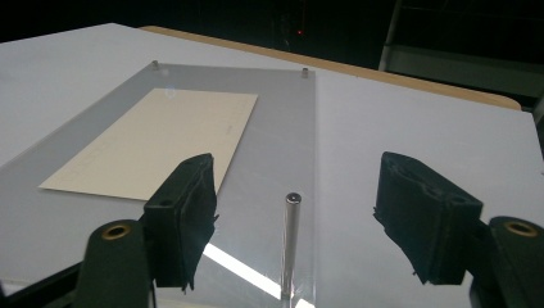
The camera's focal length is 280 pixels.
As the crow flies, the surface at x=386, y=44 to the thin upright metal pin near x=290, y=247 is 168 centimeters.
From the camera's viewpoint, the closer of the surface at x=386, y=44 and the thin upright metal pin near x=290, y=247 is the thin upright metal pin near x=290, y=247.
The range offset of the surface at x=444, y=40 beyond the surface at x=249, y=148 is 118 centimeters.
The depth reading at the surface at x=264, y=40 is 173 centimeters.
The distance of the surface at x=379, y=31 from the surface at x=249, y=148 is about 159 centimeters.
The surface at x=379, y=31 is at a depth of 155 centimeters.
